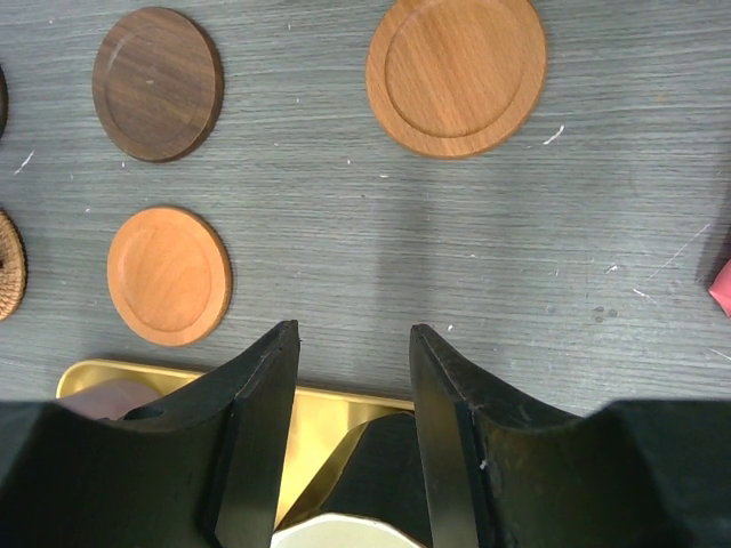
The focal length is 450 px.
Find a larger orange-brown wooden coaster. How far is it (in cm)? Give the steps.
Position in the image: (455, 67)
Edges: (367, 78), (544, 78)
Size in pixels = 544 − 367 = 177 px
True size ≈ 8.8 cm
Depth = focal length × true size ÷ size in pixels = 450 × 8.8 ÷ 177 = 22.4 cm
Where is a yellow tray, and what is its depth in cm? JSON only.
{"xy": [323, 416], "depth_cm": 27.1}
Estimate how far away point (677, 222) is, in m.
0.21
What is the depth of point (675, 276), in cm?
21.6
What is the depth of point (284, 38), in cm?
25.0
